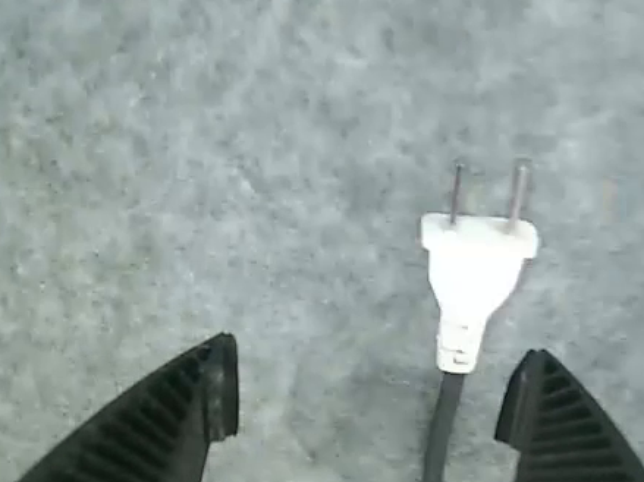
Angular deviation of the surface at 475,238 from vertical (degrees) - 72°
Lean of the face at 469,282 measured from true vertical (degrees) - 86°
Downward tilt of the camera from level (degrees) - 63°
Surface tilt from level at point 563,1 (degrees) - 0°
